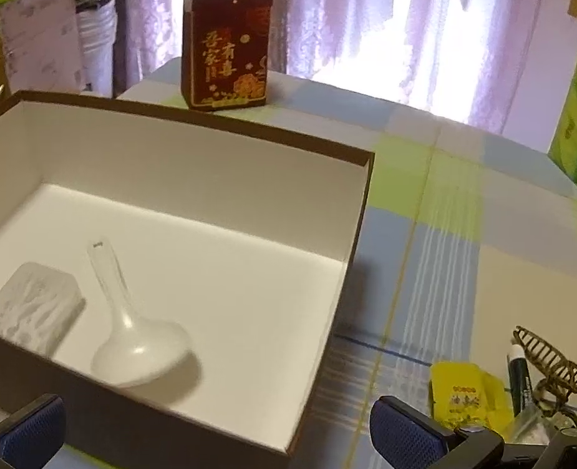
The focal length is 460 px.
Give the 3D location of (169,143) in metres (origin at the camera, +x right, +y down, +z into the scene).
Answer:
(-0.102, -0.080, 0.394)

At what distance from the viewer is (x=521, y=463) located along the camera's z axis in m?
0.079

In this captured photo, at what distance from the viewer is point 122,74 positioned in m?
1.708

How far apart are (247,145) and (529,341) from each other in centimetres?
29.6

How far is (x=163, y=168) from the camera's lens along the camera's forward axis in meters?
0.413

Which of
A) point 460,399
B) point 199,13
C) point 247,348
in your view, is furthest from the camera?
point 199,13

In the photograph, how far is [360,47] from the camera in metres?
1.511

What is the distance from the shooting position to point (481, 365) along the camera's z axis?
14.14 inches

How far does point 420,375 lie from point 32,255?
356mm

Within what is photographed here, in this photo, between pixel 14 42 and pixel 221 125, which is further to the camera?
pixel 14 42

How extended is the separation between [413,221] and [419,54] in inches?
45.95

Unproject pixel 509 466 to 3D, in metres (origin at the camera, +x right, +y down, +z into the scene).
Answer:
(0.047, 0.045, 0.079)

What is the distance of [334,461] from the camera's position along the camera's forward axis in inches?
11.16

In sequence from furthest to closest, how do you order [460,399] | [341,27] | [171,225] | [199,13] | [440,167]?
[341,27], [440,167], [199,13], [171,225], [460,399]

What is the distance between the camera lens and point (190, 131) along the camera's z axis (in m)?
0.380

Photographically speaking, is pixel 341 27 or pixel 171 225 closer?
pixel 171 225

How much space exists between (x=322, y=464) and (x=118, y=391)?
164 mm

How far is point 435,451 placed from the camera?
0.095 m

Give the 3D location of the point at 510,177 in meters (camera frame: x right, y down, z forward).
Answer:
(0.309, -0.085, 0.593)

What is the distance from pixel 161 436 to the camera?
0.639ft

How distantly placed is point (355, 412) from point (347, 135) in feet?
1.276

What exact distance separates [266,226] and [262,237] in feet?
0.049

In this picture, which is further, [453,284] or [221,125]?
[453,284]
